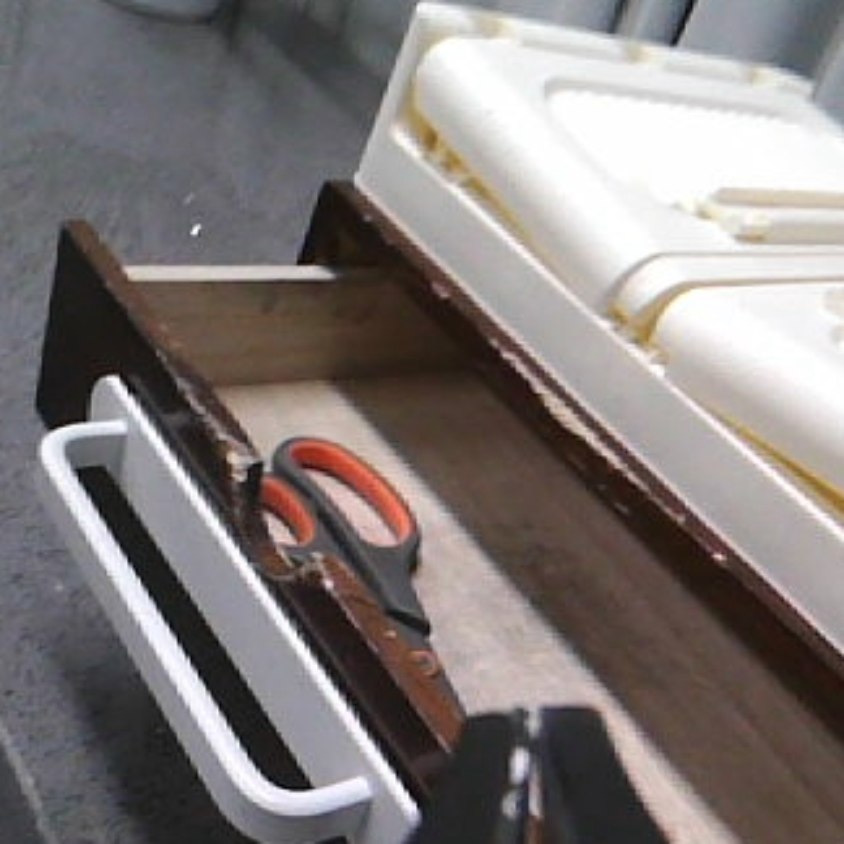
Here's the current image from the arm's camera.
Does the smooth white plastic-looking handle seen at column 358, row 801 fall short of being as close to the camera as the scissors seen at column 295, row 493?
(a) yes (b) no
-> b
With depth measured from the camera, does `depth(the smooth white plastic-looking handle) > depth(the scissors)` hold?
(a) yes (b) no
-> b
For a grab at the centre of this view, which way would the grab be too far relative to the scissors, left or right?
(a) right (b) left
-> a
A card covers exactly one half of the image, left or right. Which half must it be if the scissors is showing?
(a) right (b) left
-> a
With a dark bar growing down from the image's top, would the scissors stay uncovered longer than the smooth white plastic-looking handle?
(a) yes (b) no
-> b
